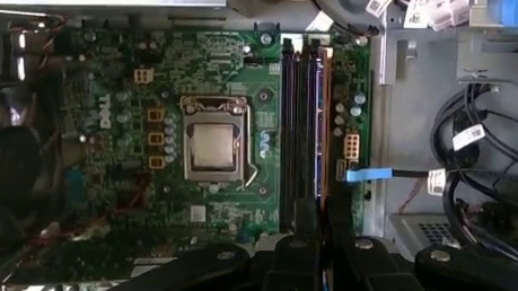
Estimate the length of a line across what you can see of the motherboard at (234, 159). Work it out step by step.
True size ≈ 22.5 cm
Edge pixels: (78, 156), (367, 162)
Size in pixels = √((367 − 78)² + (162 − 156)²) = 289 px
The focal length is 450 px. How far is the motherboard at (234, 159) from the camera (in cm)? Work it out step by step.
Distance = focal length × true size / size in pixels = 450 × 22.5 / 289 = 35.0 cm
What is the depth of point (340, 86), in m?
0.336
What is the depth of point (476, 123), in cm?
33.2
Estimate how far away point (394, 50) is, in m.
0.344
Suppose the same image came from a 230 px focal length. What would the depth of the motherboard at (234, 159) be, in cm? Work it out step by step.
Distance = focal length × true size / size in pixels = 230 × 22.5 / 289 = 17.9 cm
